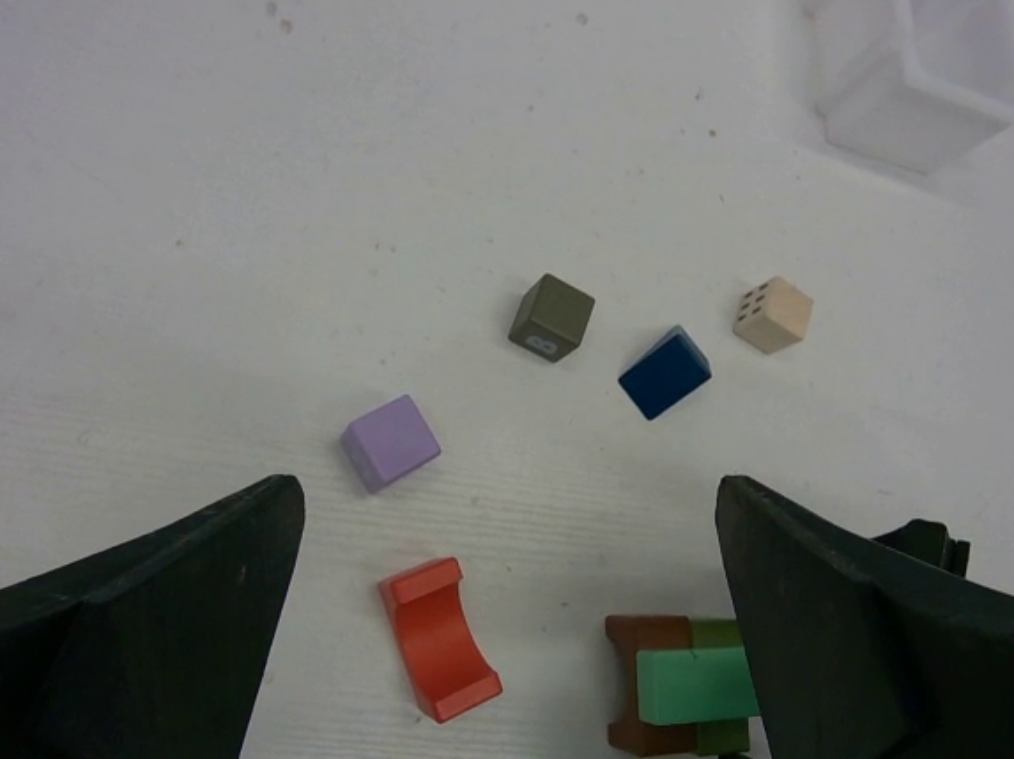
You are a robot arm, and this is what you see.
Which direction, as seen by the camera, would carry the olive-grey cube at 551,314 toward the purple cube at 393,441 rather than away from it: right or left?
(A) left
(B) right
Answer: A
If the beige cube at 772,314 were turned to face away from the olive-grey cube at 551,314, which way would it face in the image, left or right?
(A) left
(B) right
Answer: B
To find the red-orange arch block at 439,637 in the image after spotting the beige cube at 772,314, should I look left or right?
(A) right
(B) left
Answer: B
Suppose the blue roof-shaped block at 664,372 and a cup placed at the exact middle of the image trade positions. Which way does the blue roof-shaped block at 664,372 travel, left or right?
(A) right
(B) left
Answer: B
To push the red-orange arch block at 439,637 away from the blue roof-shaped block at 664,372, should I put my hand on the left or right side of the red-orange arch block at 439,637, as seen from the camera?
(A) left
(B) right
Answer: B
